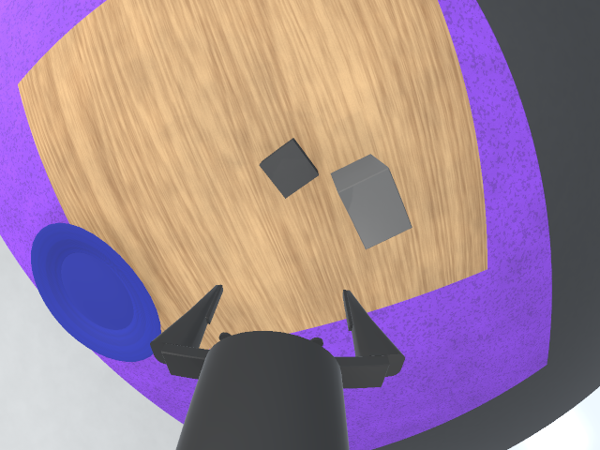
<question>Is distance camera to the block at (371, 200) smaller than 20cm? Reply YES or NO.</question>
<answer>YES</answer>
